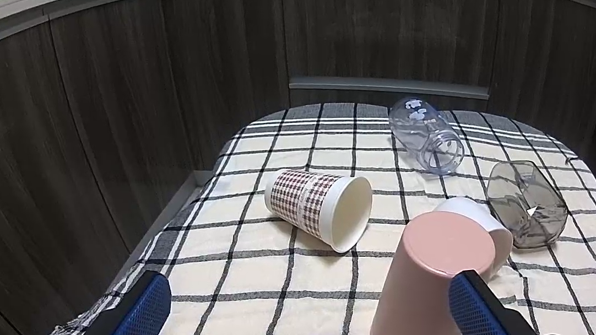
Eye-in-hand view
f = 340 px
<question>If a radar at the camera scanned the scene, which of the pink cup located at (421,294) or the checked paper cup located at (319,209) would give the longer echo delay?</question>
<answer>The checked paper cup.</answer>
<question>If you spun the picture half a turn, which of the pink cup located at (421,294) or the checked paper cup located at (319,209) would sit higher in the frame?</question>
<answer>The pink cup.</answer>
<question>Which side of the pink cup located at (421,294), left or right in the image, would need padding to protect it from a sideways knock against the checked paper cup located at (319,209)?</question>
<answer>Left.</answer>
<question>If the pink cup located at (421,294) and the checked paper cup located at (319,209) traded places in a tray, with the pink cup located at (421,294) moving to where the checked paper cup located at (319,209) is, which way in the image would the pink cup located at (421,294) move, right or left?</question>
<answer>Left.</answer>
